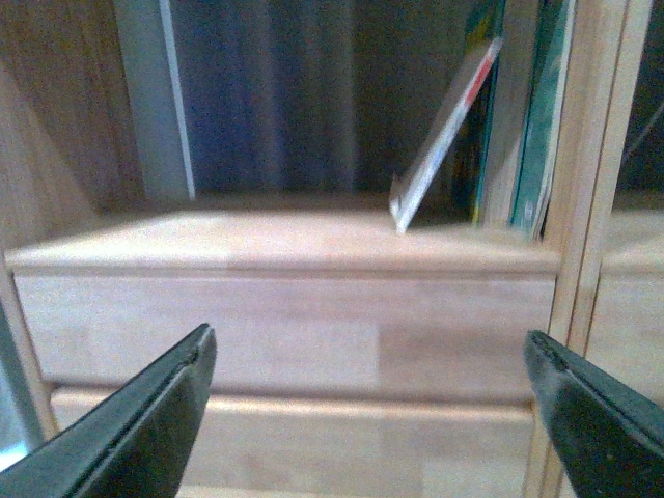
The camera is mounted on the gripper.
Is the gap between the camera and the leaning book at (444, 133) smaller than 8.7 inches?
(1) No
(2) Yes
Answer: (1) No
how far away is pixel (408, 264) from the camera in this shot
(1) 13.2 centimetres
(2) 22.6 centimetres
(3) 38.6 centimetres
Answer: (3) 38.6 centimetres
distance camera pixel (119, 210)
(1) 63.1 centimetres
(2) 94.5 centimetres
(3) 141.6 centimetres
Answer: (1) 63.1 centimetres
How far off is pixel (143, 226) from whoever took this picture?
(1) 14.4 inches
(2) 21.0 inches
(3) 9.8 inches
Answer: (2) 21.0 inches
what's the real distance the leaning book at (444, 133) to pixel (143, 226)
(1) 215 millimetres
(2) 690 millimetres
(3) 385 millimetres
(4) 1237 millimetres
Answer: (3) 385 millimetres
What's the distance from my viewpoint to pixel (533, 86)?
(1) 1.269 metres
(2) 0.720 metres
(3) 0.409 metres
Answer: (3) 0.409 metres
